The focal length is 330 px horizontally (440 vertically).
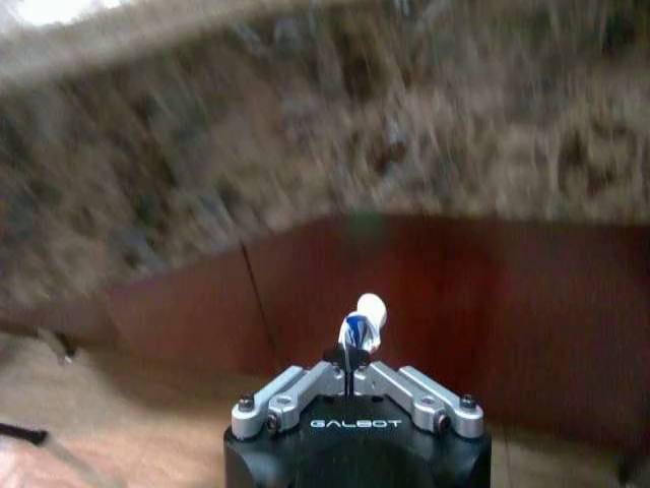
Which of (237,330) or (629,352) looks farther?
(237,330)

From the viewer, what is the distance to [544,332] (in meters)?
0.461

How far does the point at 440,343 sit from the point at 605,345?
215 millimetres

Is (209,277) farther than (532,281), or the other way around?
(209,277)

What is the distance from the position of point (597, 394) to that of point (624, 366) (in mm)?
59

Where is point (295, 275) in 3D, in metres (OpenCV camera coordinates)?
(-0.053, 0.030, 0.540)

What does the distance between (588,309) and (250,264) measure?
19.18 inches

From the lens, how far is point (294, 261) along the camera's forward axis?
0.526m

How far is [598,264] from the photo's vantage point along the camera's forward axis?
388 millimetres

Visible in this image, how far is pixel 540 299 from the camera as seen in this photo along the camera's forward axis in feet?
1.428

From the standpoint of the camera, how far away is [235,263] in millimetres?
565

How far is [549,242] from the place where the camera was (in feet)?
1.279

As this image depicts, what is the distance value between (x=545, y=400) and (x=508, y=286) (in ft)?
0.685

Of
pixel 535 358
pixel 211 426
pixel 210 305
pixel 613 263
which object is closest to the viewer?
pixel 613 263

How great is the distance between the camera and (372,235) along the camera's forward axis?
458mm

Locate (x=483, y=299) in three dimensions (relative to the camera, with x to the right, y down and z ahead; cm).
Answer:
(21.9, 5.1, 46.1)

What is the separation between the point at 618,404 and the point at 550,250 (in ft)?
0.855

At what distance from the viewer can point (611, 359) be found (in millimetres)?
455

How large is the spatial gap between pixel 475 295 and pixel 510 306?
0.047 m

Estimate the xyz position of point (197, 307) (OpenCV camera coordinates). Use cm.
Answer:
(-26.4, 8.6, 66.7)

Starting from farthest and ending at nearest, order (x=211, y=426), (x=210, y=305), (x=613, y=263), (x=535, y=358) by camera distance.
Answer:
(x=211, y=426)
(x=210, y=305)
(x=535, y=358)
(x=613, y=263)

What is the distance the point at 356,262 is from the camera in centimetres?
49.1

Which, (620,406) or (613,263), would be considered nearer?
(613,263)
